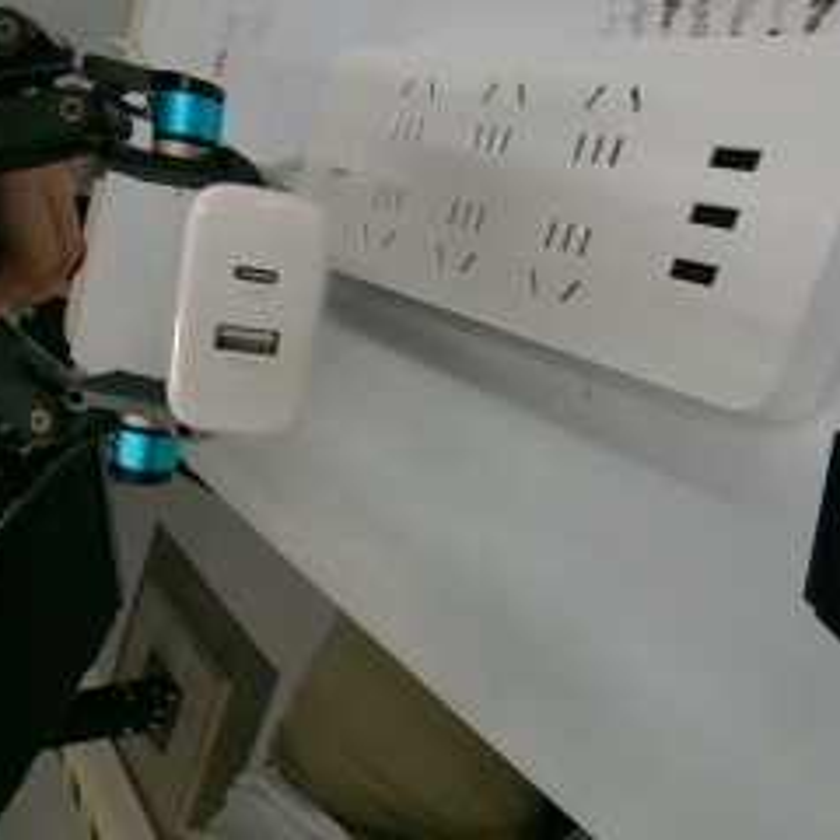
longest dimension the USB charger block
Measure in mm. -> Approximately 46 millimeters.
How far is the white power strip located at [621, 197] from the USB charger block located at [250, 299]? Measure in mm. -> Approximately 114 millimeters.
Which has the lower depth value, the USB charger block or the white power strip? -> The USB charger block.
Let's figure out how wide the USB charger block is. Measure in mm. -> Approximately 25 millimeters.
